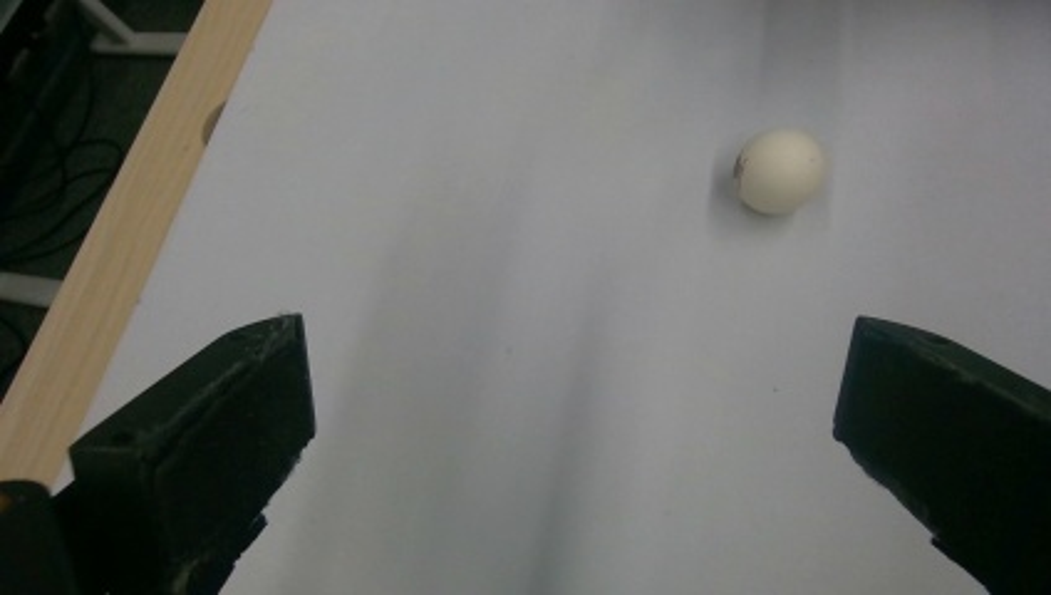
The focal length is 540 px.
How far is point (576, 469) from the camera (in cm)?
25.3
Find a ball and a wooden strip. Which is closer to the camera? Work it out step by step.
Ball: pixel (779, 174), depth ≈ 24.5 cm
Wooden strip: pixel (132, 234), depth ≈ 39.5 cm
Comparison: 24.5 < 39.5
Answer: ball
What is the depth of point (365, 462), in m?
0.276
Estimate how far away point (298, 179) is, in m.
0.352
